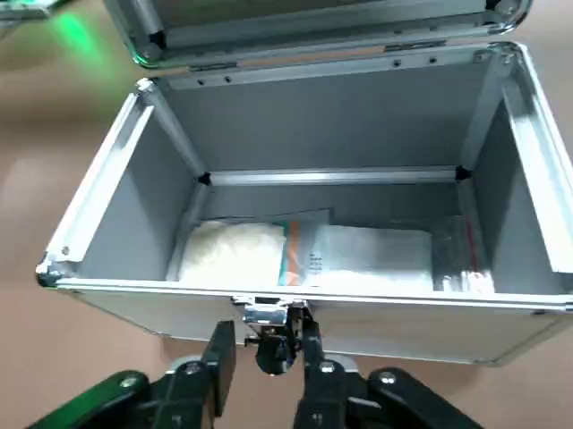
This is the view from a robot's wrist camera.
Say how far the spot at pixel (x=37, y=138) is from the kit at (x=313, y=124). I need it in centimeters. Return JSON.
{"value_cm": 38.1}

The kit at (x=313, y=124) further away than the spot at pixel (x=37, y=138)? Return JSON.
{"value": false}

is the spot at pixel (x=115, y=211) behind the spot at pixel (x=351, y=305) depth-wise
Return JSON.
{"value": true}

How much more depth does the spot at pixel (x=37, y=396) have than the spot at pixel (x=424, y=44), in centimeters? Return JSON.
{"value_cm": 5.8}

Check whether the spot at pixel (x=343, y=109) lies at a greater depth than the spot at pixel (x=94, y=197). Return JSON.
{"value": true}

